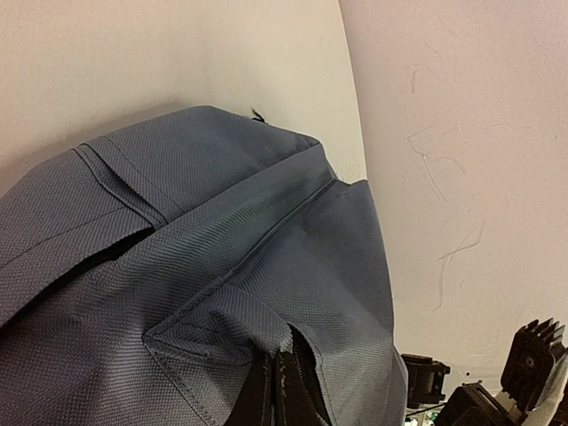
Prompt: What's the distance between the point at [95, 113] and the point at [413, 31] (millimeters)? Just the number.
Response: 567

Prompt: Which of the two, the point at [67, 90] or the point at [413, 31], is further from the camera?
Response: point at [413, 31]

Prompt: Give an estimate of the distance between the point at [319, 17] and the point at [67, 90]. (Unit: millimeters) Just the number.
Response: 407

Prompt: distance from camera to the point at [100, 225] (millimeters)? Just the number.
Response: 93

